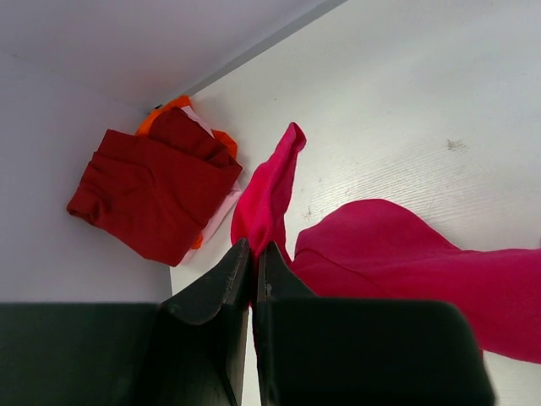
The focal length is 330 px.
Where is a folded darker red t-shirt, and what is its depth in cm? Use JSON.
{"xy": [152, 190], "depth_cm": 48.6}
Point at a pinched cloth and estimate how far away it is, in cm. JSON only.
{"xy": [269, 190], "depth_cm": 14.6}
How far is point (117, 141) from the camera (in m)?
0.511
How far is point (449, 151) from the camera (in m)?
0.374
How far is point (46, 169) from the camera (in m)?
0.496
